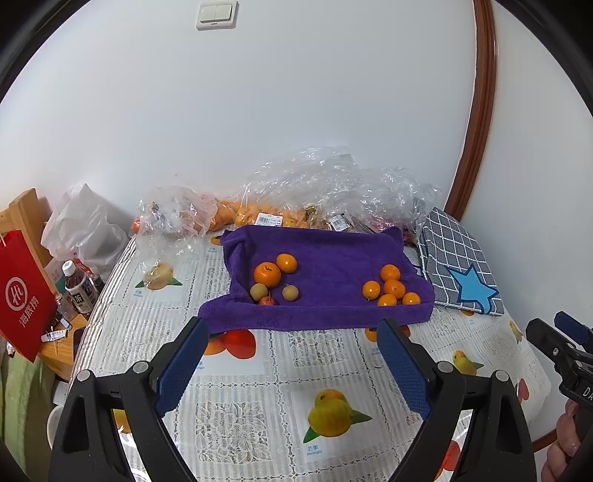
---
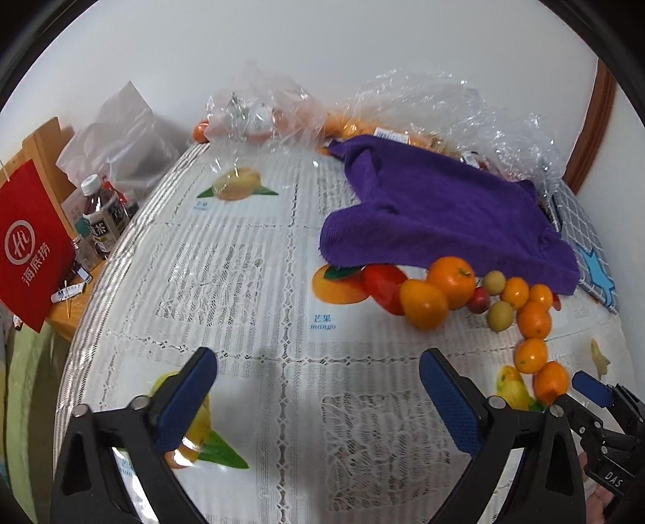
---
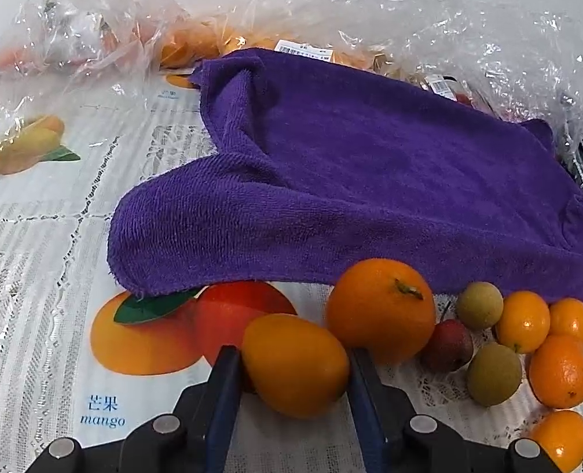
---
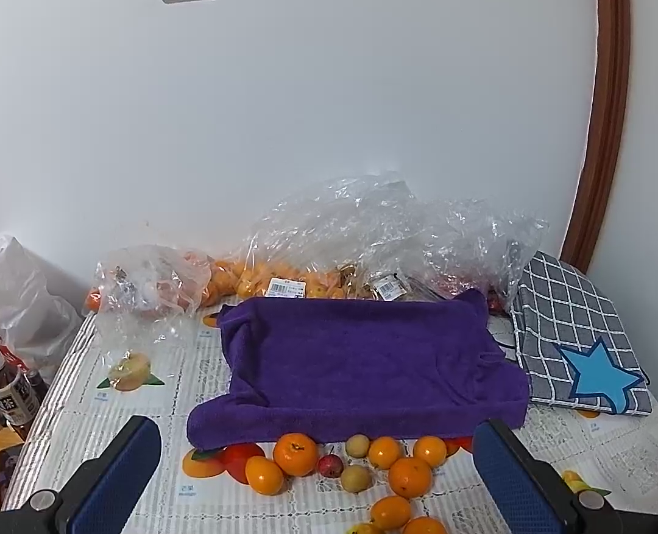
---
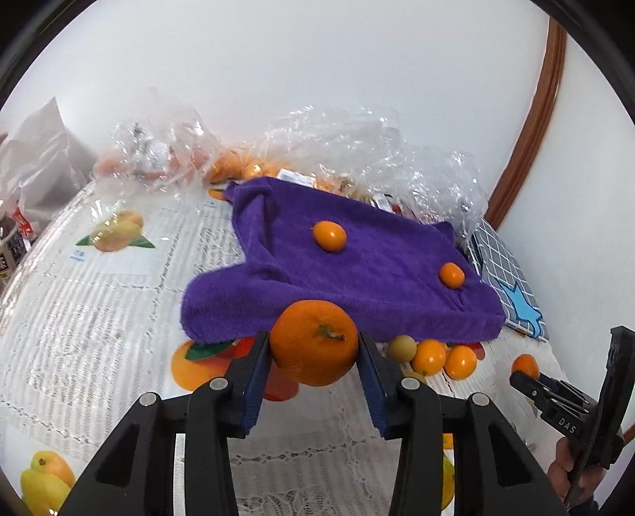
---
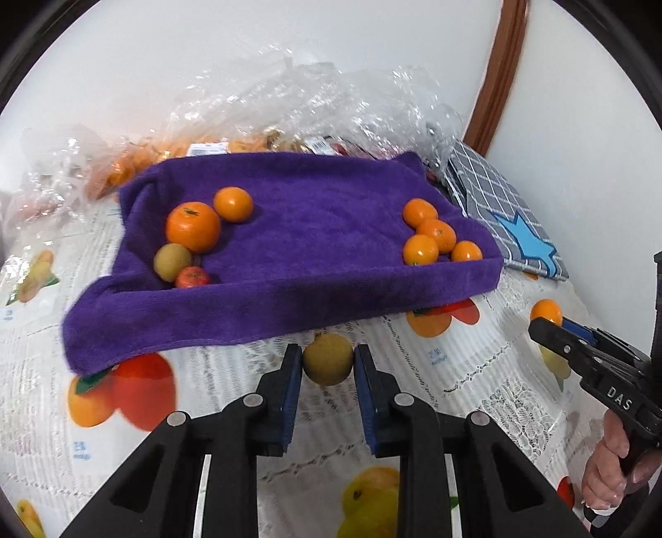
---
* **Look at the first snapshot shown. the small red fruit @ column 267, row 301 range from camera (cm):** 32.4
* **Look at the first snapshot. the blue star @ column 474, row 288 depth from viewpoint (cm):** 39.7
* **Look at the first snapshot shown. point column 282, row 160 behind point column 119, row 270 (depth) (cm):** 14.8
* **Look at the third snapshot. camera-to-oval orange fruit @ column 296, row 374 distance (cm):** 10.0
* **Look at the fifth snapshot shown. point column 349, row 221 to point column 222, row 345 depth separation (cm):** 20.1
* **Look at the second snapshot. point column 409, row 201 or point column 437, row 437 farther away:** point column 409, row 201
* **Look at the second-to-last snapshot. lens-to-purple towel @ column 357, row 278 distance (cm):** 25.7
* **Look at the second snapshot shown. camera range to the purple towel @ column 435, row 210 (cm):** 26.7
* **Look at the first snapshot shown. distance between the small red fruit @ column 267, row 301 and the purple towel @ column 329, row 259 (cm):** 17.8
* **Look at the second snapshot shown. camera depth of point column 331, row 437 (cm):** 12.1
